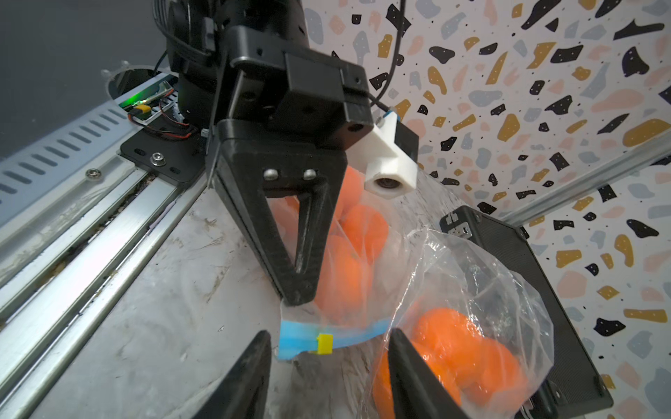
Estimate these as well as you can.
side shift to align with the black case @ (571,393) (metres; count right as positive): 0.326
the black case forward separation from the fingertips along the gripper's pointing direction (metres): 0.121
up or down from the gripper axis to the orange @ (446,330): down
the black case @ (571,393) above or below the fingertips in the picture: below
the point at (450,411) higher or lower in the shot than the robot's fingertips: lower
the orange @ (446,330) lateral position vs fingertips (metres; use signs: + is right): 0.114
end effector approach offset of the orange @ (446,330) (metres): 0.097
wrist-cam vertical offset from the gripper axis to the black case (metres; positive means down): 0.265
